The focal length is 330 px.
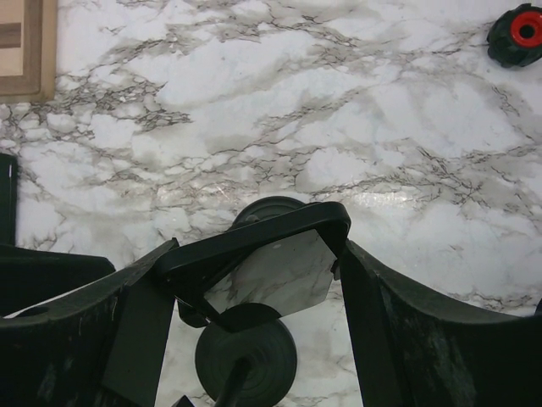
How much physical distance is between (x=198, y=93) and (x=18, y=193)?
0.255 metres

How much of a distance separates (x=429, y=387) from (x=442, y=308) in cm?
1.8

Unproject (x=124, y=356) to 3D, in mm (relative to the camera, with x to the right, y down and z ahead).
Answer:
(-42, 43, 94)

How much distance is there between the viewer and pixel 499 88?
0.356 m

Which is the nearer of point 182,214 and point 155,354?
point 155,354

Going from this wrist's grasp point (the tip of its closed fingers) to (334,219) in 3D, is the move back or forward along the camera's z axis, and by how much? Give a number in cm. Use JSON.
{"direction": "back", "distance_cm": 3.6}

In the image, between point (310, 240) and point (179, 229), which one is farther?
point (179, 229)

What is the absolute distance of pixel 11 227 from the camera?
0.397 meters

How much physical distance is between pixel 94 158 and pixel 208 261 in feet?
1.154

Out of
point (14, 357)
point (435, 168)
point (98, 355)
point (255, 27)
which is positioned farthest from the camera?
point (255, 27)

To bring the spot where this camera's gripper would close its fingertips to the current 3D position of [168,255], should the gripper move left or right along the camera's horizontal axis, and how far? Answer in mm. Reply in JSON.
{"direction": "left", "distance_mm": 29}

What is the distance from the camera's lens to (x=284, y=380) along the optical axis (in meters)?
0.350

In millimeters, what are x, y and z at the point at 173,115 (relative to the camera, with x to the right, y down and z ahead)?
(-118, -105, 389)

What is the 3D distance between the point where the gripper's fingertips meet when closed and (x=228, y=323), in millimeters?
68

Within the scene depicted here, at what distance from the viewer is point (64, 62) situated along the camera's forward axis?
406mm

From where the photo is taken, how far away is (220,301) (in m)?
0.153

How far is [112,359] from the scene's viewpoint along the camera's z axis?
8.7 cm

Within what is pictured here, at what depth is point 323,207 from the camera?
0.115m

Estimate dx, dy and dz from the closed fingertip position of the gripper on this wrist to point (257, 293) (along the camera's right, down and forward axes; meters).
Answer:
(-0.002, 0.023, 0.012)

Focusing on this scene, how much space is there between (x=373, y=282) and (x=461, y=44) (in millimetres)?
378

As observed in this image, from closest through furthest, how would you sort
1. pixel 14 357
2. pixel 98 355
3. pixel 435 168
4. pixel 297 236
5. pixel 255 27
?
pixel 14 357 → pixel 98 355 → pixel 297 236 → pixel 435 168 → pixel 255 27

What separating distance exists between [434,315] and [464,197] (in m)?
0.336

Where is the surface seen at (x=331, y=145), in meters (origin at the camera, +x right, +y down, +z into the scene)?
(0.065, -0.067, 0.370)

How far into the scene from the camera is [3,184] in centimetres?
39.9

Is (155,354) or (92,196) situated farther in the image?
(92,196)

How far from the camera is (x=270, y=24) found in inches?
15.09

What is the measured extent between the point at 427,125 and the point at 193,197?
272 mm
